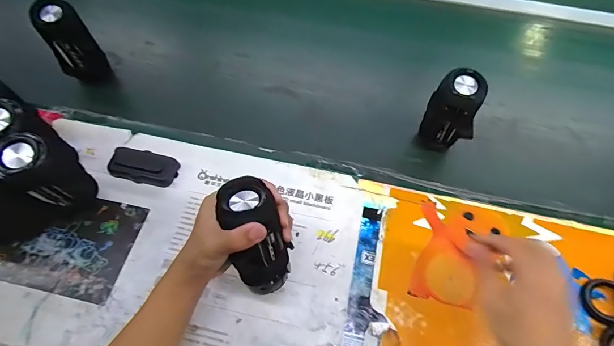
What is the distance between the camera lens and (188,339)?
465 millimetres

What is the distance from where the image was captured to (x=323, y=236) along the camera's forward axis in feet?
1.75

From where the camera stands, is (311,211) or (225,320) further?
(311,211)

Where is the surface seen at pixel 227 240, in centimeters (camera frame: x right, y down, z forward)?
(-8.4, 7.2, 37.5)

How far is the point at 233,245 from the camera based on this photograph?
37.2 centimetres

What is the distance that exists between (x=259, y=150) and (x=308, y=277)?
232 millimetres

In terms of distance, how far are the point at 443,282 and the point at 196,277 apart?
0.34 metres

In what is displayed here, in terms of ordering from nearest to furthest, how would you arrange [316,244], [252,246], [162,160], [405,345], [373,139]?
1. [252,246]
2. [405,345]
3. [316,244]
4. [162,160]
5. [373,139]

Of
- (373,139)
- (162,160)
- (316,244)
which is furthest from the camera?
(373,139)

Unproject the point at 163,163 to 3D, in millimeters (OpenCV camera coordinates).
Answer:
(-234, -15, 579)

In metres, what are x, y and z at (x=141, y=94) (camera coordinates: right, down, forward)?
(-0.365, -0.173, 0.781)

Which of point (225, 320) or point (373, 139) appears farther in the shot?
point (373, 139)

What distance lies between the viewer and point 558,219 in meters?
0.55

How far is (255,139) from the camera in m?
0.80

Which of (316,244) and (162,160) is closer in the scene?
(316,244)

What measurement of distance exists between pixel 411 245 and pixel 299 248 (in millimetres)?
167

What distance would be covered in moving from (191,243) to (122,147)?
0.881 feet

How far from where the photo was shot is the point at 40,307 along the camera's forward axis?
19.02 inches

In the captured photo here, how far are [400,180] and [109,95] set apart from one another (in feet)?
2.01

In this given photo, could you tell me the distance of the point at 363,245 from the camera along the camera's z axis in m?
0.53

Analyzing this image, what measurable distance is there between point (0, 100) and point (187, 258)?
33.8 centimetres

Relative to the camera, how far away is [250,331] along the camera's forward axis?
1.539ft

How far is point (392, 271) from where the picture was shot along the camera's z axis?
0.51 m
